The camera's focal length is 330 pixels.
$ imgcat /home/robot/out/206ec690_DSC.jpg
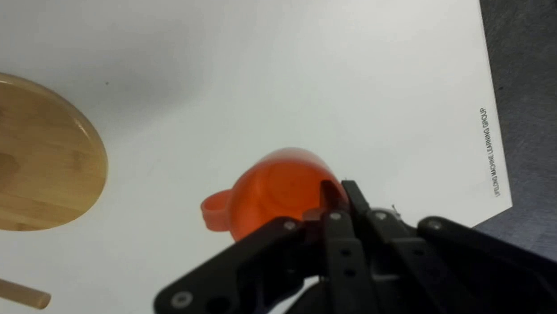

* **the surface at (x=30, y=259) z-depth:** 35.4 cm
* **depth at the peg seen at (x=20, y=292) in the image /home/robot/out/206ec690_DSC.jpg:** 17.8 cm
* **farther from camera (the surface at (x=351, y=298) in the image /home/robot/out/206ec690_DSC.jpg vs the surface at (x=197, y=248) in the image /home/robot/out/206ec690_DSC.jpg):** the surface at (x=197, y=248) in the image /home/robot/out/206ec690_DSC.jpg
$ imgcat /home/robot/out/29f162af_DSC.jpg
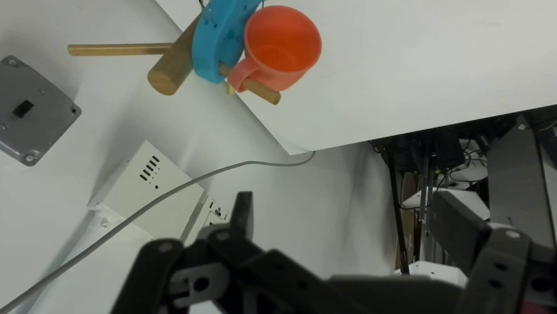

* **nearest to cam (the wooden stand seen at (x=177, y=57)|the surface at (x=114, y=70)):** the wooden stand seen at (x=177, y=57)
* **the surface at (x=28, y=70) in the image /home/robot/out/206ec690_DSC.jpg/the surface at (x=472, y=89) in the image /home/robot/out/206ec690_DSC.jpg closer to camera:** the surface at (x=28, y=70) in the image /home/robot/out/206ec690_DSC.jpg
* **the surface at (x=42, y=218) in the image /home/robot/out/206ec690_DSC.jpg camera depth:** 31.5 cm
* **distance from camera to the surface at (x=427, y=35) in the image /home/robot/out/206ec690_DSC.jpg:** 30.9 cm
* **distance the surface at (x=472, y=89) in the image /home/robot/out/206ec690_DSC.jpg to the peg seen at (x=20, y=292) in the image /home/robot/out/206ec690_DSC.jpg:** 41.2 cm
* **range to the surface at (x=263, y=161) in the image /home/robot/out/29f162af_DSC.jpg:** 85.0 cm
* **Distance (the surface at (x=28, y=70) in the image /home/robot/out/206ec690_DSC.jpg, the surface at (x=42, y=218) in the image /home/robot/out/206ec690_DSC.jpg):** 14.2 cm
